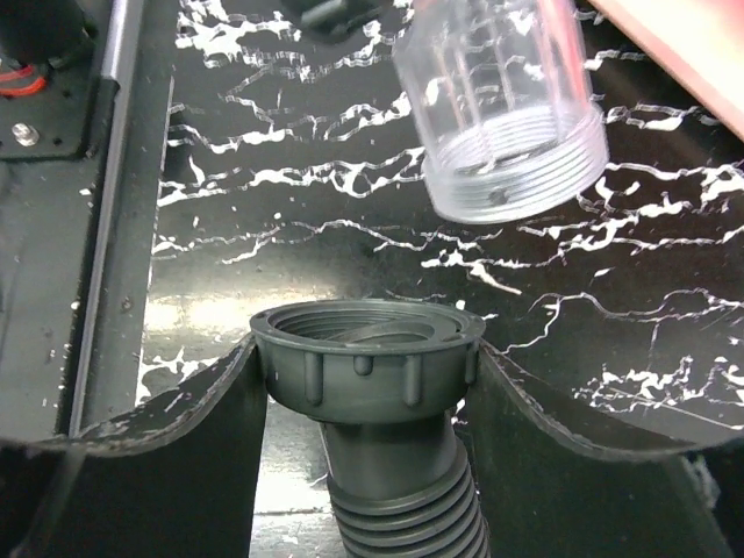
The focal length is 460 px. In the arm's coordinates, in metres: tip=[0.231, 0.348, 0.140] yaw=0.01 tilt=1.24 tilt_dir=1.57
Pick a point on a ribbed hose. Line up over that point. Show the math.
Ribbed hose: at (437, 522)
Going straight down, the gripper lands at: (368, 394)
Gap right in the picture ≈ 0.016 m
Gap up in the picture ≈ -0.051 m
Picture right, in the arm's axes = (cos(yaw), sin(yaw)) = (cos(0.01), sin(0.01)) = (1.000, 0.010)
Picture up, in the arm's axes = (-sin(yaw), cos(yaw)) = (-0.010, 1.000)
Move = gap right · picture right + gap up · picture up = 0.016 · (1.000, 0.010) + (-0.051) · (-0.010, 1.000) = (0.017, -0.051) m
Target = tip + move = (0.231, 0.348) + (0.017, -0.051) = (0.248, 0.297) m
Length of the move = √(0.017² + (-0.051)²) = 0.054 m
Lined up already (within 0.02 m)? 0.054 ≥ 0.02, so no
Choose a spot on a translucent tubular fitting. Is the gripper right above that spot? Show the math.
Translucent tubular fitting: at (494, 80)
Going straight down, the gripper lands at: (368, 394)
Gap right in the picture ≈ 0.031 m
Gap up in the picture ≈ 0.056 m
Picture right, in the arm's axes = (cos(yaw), sin(yaw)) = (cos(0.01), sin(0.01)) = (1.000, 0.010)
Picture up, in the arm's axes = (-sin(yaw), cos(yaw)) = (-0.010, 1.000)
Move = gap right · picture right + gap up · picture up = 0.031 · (1.000, 0.010) + 0.056 · (-0.010, 1.000) = (0.030, 0.056) m
Target = tip + move = (0.231, 0.348) + (0.030, 0.056) = (0.261, 0.404) m
Length of the move = √(0.030² + 0.056²) = 0.064 m
Lined up (within 0.02 m)? 0.064 ≥ 0.02, so no
